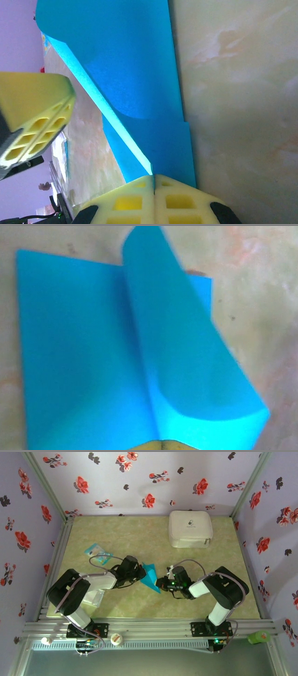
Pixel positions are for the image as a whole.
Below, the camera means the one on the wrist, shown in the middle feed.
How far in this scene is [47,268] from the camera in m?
0.102

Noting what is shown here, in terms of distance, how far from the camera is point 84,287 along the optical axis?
11.0 cm

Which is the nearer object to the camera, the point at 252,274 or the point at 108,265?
the point at 108,265

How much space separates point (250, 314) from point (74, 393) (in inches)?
5.13

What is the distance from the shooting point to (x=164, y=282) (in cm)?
9.7

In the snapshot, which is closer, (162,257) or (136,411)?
(162,257)

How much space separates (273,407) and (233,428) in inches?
5.02

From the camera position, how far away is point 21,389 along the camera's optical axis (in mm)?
98

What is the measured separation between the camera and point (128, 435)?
12.2 centimetres

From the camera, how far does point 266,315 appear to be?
0.650 ft

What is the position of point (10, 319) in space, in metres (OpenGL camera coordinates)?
(-0.048, 0.006, -0.096)

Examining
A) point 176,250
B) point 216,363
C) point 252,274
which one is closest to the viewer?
point 216,363

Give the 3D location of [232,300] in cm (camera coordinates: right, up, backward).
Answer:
(5.2, 2.4, -17.2)

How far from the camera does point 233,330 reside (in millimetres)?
173

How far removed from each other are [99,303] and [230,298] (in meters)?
0.092

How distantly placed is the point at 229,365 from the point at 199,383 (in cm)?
1.2

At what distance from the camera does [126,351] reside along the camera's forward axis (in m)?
0.121
